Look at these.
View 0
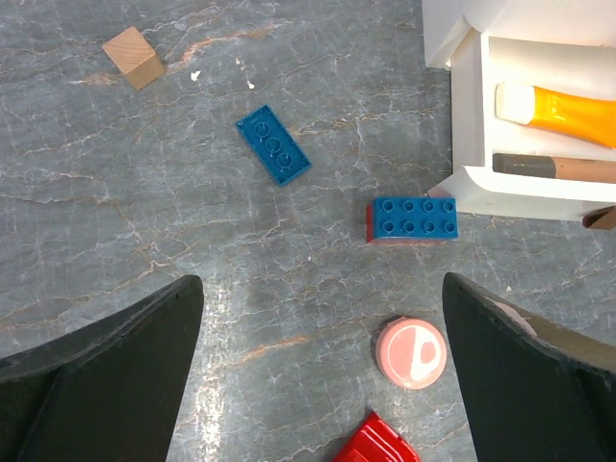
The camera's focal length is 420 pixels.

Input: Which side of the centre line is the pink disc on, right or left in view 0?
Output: right
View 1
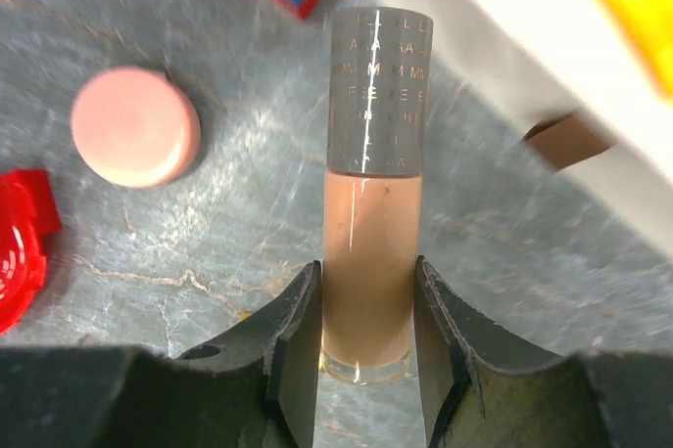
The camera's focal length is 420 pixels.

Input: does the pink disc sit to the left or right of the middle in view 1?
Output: left
